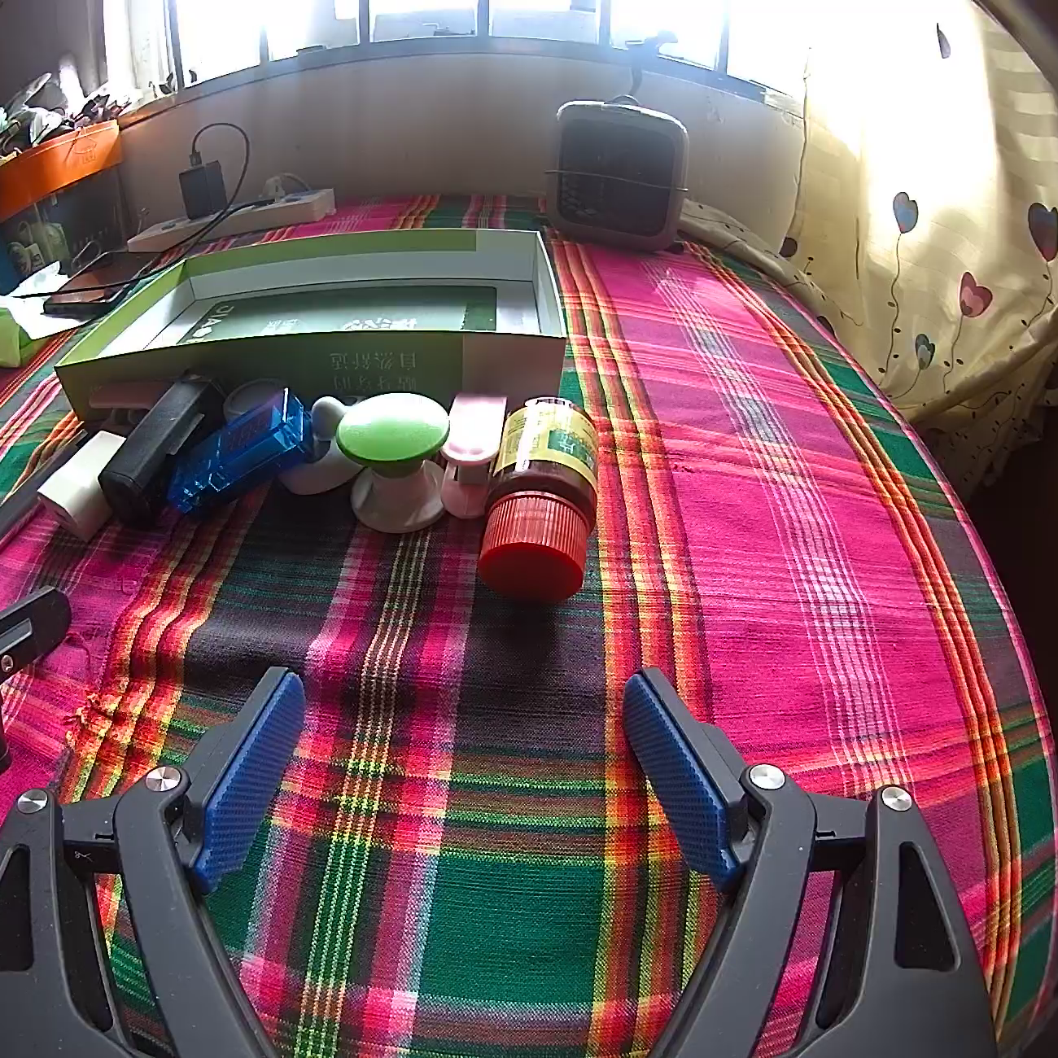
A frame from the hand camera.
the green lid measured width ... 32 mm
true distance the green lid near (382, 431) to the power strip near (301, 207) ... 450 mm
